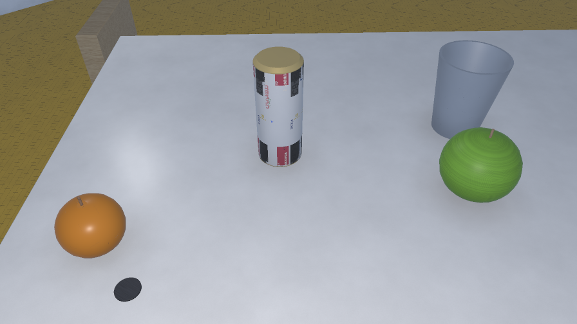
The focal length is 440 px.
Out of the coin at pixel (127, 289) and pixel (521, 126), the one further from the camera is pixel (521, 126).
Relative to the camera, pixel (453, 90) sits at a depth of 513 millimetres.
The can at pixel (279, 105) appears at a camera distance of 458 millimetres.
